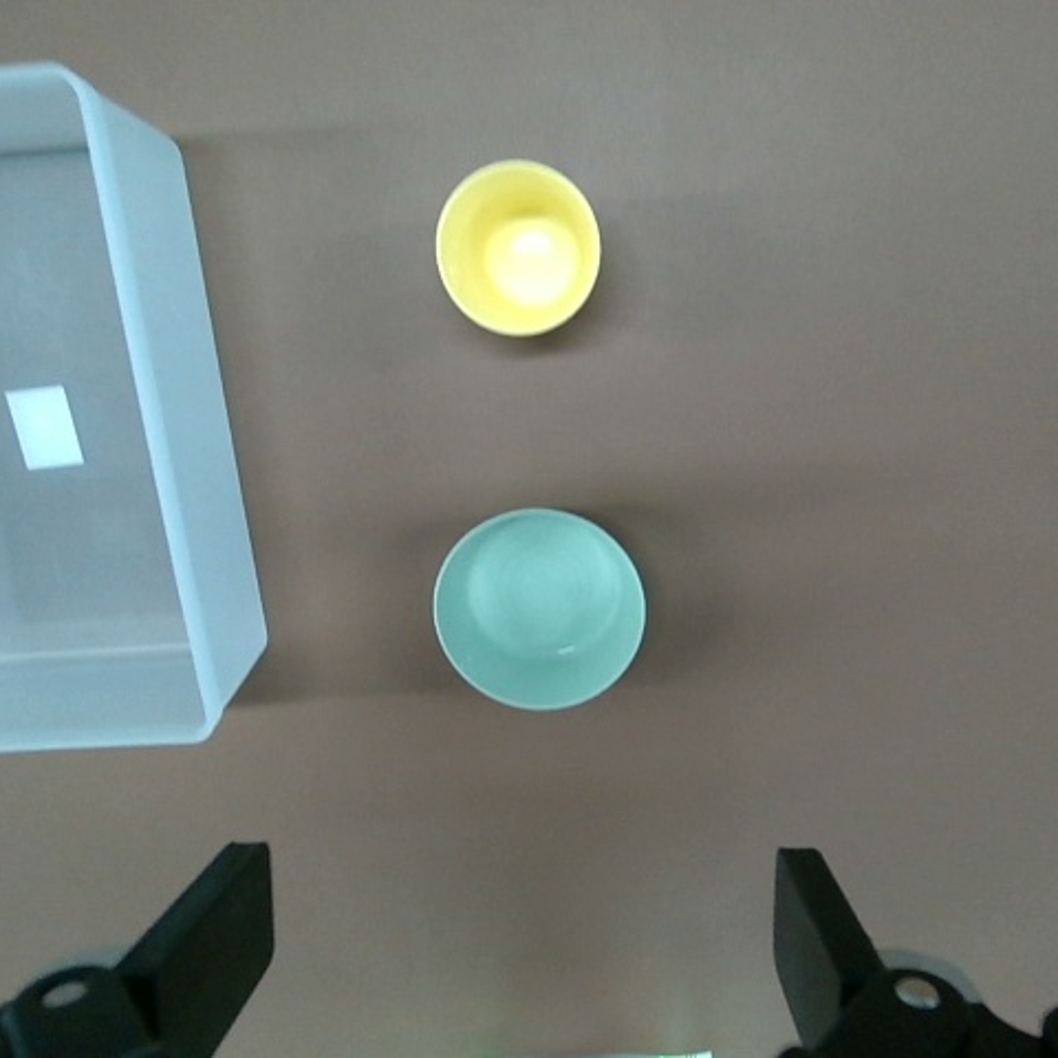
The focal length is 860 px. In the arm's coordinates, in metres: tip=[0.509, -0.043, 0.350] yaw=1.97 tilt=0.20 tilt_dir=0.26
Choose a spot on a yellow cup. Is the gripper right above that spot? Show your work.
Yellow cup: at (519, 232)
Where the gripper would land: (580, 473)
Error right in the image ≈ -0.031 m
Error up in the image ≈ 0.136 m
Image right, in the arm's axes = (cos(yaw), sin(yaw)) = (cos(1.97), sin(1.97)) = (-0.389, 0.921)
Image up, in the arm's axes = (-sin(yaw), cos(yaw)) = (-0.921, -0.389)
Move = error right × image right + error up × image up = -0.031 × (-0.389, 0.921) + 0.136 × (-0.921, -0.389) = (-0.113, -0.081) m
New position = tip + move = (0.509, -0.043) + (-0.113, -0.081) = (0.396, -0.124) m
Length of the move = √((-0.113)² + (-0.081)²) = 0.139 m
Lined up (within 0.02 m)? 0.139 ≥ 0.02, so no
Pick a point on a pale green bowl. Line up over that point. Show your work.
Pale green bowl: at (538, 594)
Where the gripper would land: (580, 473)
Error right in the image ≈ -0.027 m
Error up in the image ≈ -0.075 m
Image right, in the arm's axes = (cos(yaw), sin(yaw)) = (cos(1.97), sin(1.97)) = (-0.389, 0.921)
Image up, in the arm's axes = (-sin(yaw), cos(yaw)) = (-0.921, -0.389)
Move = error right × image right + error up × image up = -0.027 × (-0.389, 0.921) + (-0.075) × (-0.921, -0.389) = (0.080, 0.004) m
New position = tip + move = (0.509, -0.043) + (0.080, 0.004) = (0.589, -0.039) m
Length of the move = √(0.080² + 0.004²) = 0.080 m
Lined up already (within 0.02 m)? 0.080 ≥ 0.02, so no
